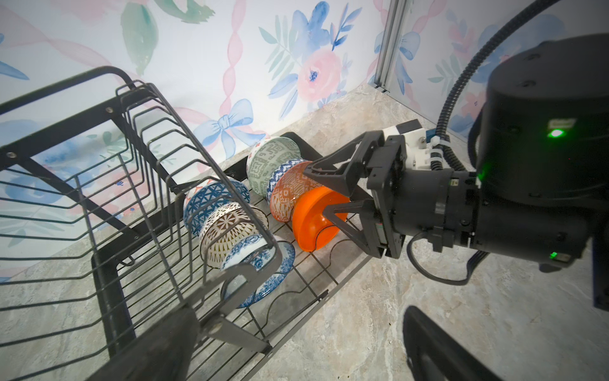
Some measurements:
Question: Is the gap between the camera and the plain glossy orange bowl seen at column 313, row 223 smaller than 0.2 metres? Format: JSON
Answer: {"result": false}

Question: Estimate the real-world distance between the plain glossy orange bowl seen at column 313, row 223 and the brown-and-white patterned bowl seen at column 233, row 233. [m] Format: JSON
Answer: {"result_m": 0.125}

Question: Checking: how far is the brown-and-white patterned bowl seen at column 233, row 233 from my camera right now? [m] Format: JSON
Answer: {"result_m": 0.317}

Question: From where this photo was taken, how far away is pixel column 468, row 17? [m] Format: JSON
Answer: {"result_m": 0.458}

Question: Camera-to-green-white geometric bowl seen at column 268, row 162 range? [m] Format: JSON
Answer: {"result_m": 0.376}

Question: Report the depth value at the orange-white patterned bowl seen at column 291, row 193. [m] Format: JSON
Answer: {"result_m": 0.339}

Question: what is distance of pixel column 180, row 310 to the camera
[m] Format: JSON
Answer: {"result_m": 0.088}

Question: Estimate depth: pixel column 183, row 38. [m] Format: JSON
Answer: {"result_m": 0.353}

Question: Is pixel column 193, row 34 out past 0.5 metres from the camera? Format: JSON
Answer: {"result": false}

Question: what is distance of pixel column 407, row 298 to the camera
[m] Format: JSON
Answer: {"result_m": 0.340}

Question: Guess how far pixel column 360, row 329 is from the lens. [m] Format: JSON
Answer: {"result_m": 0.322}

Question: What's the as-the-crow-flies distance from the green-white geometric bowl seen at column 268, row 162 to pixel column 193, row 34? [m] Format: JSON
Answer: {"result_m": 0.233}

